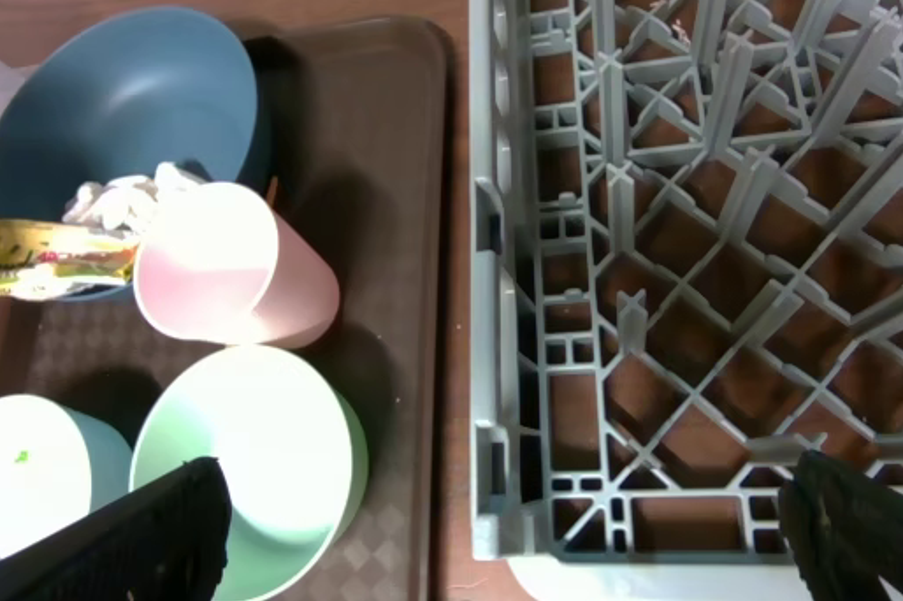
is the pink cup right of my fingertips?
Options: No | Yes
No
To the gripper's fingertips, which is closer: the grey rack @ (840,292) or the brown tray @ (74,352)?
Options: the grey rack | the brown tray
the grey rack
